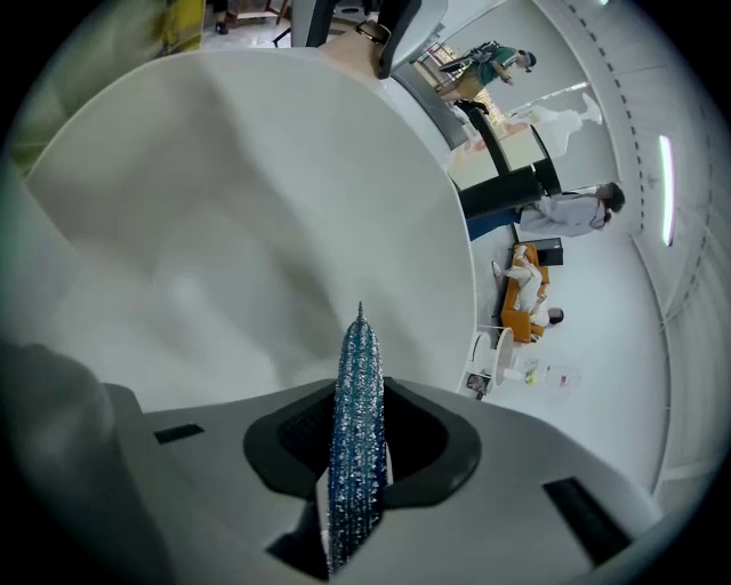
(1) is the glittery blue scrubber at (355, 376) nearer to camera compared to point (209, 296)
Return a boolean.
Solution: True
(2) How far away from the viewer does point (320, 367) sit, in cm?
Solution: 14.8
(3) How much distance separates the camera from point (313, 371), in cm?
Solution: 14.4
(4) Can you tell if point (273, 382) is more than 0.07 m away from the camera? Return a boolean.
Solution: True
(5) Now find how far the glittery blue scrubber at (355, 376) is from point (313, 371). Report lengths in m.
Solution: 0.077
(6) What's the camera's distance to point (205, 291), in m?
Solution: 0.104
